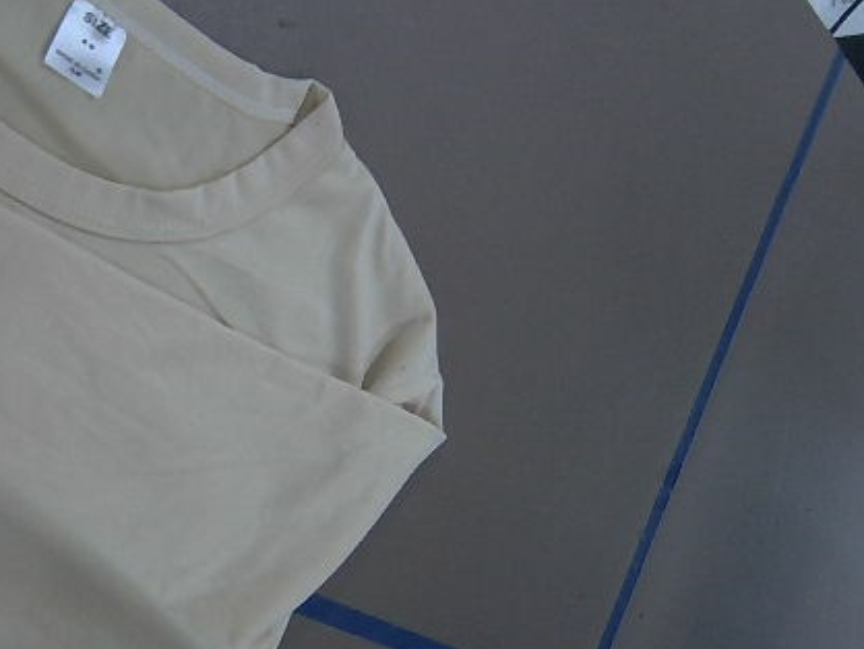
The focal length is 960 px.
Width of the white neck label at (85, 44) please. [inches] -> 0.8 inches.
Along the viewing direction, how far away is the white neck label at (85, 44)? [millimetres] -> 303 millimetres.
